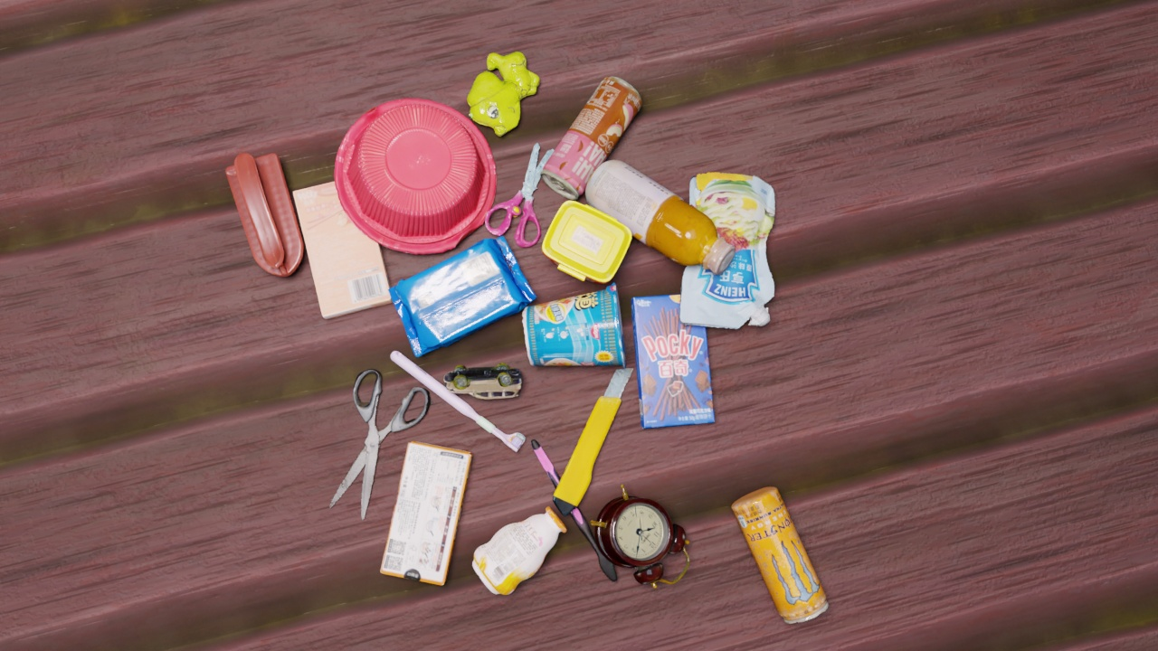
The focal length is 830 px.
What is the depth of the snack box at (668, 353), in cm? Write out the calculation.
Edge pixels: (667, 295), (678, 425)
Real size parallel to the image plane ≈ 15.6 cm
Apparent size = √((678 - 667)² + (425 - 295)²) = 130 px
Distance from the camera = focal length · real size / apparent size = 830 · 15.6 / 130 = 99.6 cm
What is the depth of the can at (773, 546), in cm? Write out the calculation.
Edge pixels: (752, 492), (809, 620)
Real size parallel to the image plane ≈ 16.1 cm
Apparent size = √((809 - 752)² + (620 - 492)²) = 140 px
Distance from the camera = focal length · real size / apparent size = 830 · 16.1 / 140 = 95.5 cm
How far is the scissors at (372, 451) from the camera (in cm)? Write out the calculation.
Edge pixels: (381, 373), (331, 507)
Real size parallel to the image plane ≈ 16.8 cm
Apparent size = √((381 - 331)² + (507 - 373)²) = 143 px
Distance from the camera = focal length · real size / apparent size = 830 · 16.8 / 143 = 97.5 cm
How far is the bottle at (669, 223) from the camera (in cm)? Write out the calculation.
Edge pixels: (591, 174), (729, 264)
Real size parallel to the image plane ≈ 19.1 cm
Apparent size = √((729 - 591)² + (264 - 174)²) = 165 px
Distance from the camera = focal length · real size / apparent size = 830 · 19.1 / 165 = 96.1 cm
